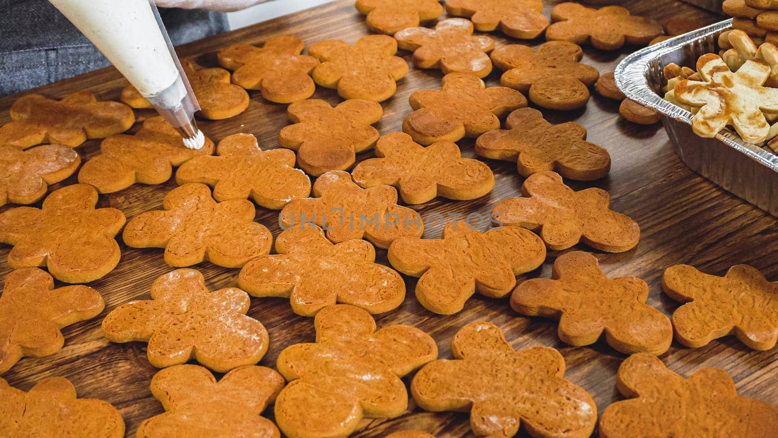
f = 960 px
| max dimension of the brown baked cookie at [190, 323] | 9 cm |
